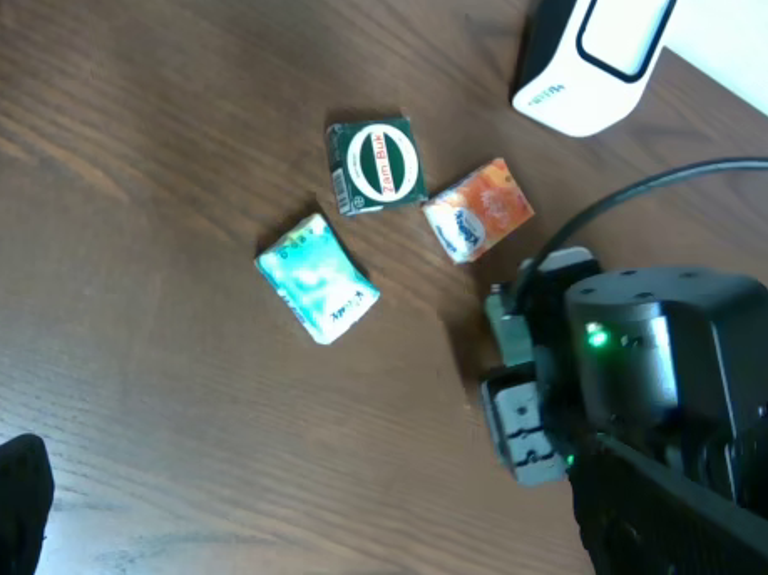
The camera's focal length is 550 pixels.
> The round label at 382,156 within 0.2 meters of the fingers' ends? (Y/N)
N
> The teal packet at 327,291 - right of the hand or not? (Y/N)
Y
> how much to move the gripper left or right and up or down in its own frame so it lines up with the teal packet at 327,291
right: 0.013 meters, down: 0.097 meters
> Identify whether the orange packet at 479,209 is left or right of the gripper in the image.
right
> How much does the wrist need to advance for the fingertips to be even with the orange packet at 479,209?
about 0.323 meters
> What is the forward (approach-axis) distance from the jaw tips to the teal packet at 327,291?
about 0.251 meters
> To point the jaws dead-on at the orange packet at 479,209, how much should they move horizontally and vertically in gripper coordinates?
right: 0.131 meters, down: 0.065 meters
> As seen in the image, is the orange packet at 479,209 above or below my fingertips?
above
